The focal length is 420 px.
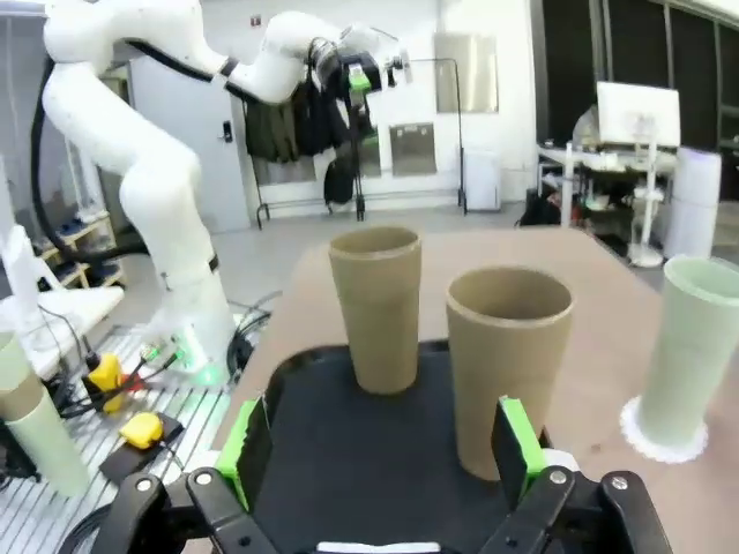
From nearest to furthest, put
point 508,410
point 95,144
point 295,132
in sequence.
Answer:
point 508,410 → point 95,144 → point 295,132

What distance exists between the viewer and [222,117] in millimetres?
3518

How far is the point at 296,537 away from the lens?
274mm

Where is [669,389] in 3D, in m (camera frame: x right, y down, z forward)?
(0.248, 0.082, 0.280)

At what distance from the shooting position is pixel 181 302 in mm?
666

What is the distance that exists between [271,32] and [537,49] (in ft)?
12.81

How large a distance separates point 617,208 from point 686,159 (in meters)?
0.64

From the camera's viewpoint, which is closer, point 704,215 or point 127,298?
point 704,215

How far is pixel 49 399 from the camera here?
42.7 centimetres

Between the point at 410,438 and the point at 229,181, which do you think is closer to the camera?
the point at 410,438

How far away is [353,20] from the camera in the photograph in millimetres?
3393

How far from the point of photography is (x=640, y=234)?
8.898ft

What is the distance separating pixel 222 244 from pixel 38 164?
10.591 feet

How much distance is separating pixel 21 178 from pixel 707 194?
15.602 feet

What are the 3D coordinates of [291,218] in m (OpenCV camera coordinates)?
(-0.814, -0.736, 4.204)

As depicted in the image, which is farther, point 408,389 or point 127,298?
point 127,298

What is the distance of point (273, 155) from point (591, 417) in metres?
3.71

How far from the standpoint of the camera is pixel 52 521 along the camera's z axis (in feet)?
1.32

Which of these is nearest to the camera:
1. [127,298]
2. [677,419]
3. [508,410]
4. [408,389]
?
[508,410]

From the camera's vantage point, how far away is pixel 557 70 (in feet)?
11.73

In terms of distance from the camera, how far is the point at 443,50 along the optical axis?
3486 mm

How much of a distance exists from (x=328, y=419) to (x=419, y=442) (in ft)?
0.31

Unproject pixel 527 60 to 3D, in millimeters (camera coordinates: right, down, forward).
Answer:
(1539, -2269, 3507)
